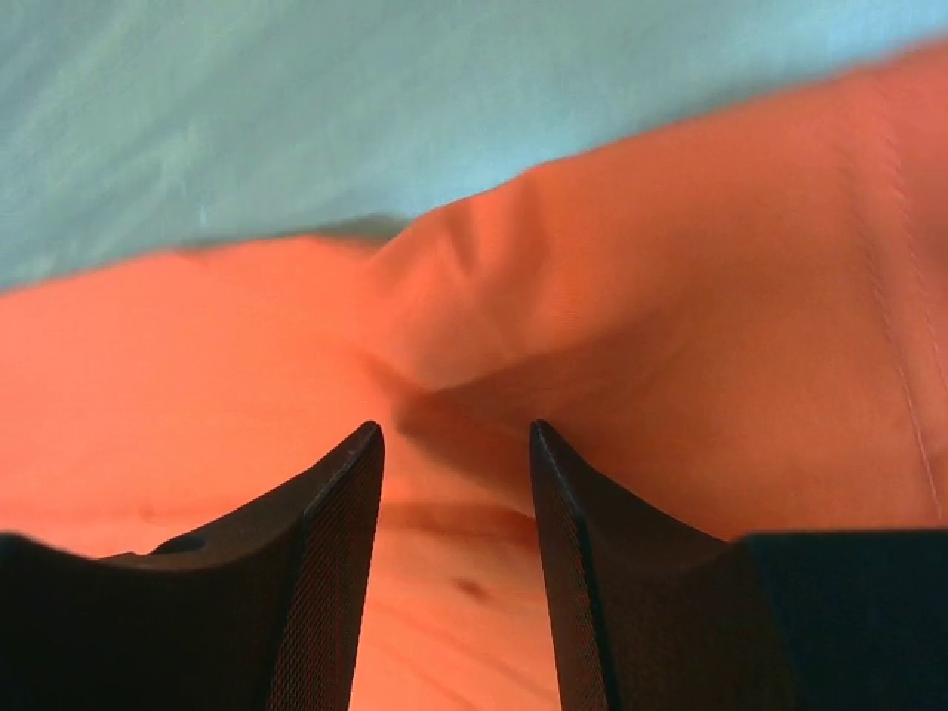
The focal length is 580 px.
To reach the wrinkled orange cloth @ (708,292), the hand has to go right.
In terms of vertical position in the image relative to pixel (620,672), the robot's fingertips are further up.
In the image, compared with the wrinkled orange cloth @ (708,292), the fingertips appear lower.
